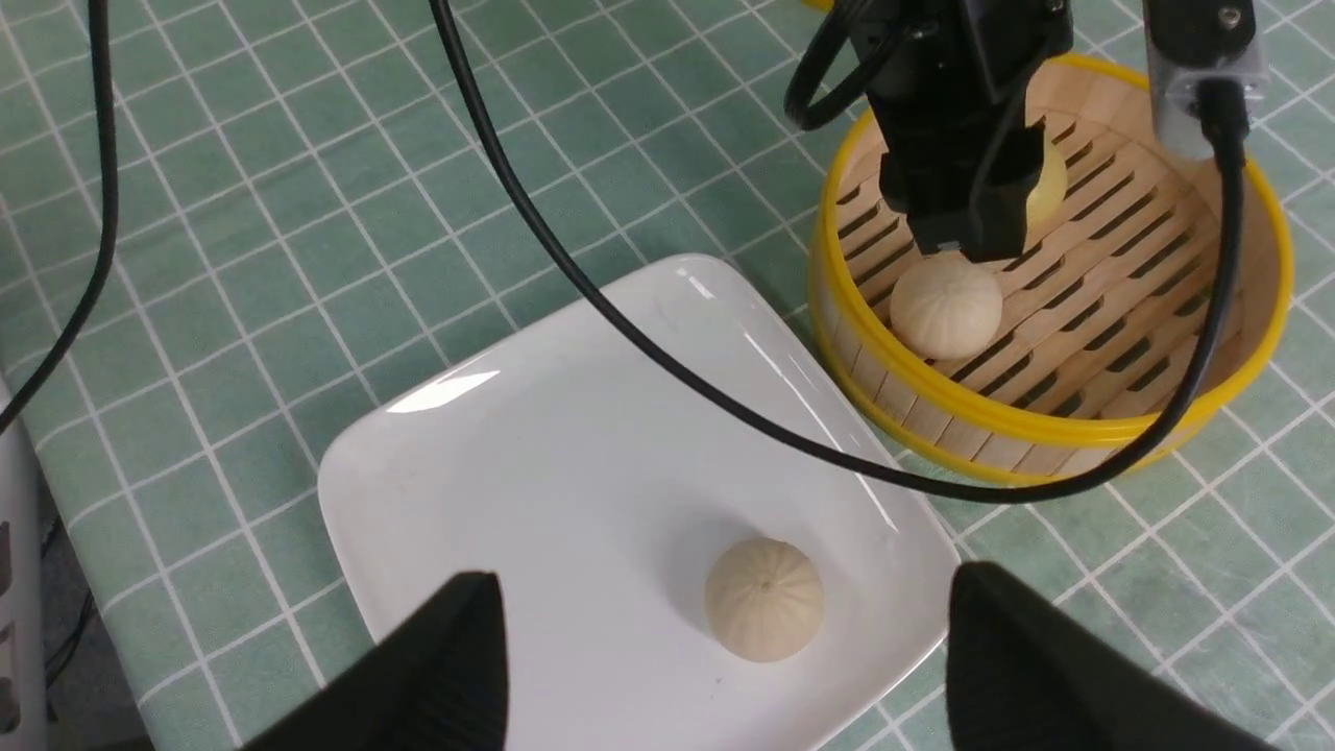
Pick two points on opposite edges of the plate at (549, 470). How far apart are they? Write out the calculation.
True size ≈ 27.3 cm
Edges: (362, 419), (865, 709)
Size in the image = √((865 − 362)² + (709 − 419)²) = 581 px
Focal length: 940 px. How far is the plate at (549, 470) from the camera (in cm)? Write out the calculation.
Distance = focal length × true size ÷ size in the image = 940 × 27.3 ÷ 581 = 44.2 cm
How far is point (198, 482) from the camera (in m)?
0.472
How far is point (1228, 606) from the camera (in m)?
0.445
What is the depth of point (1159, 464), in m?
0.478
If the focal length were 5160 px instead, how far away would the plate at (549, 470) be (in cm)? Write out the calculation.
Distance = focal length × true size ÷ size in the image = 5160 × 27.3 ÷ 581 = 242.5 cm
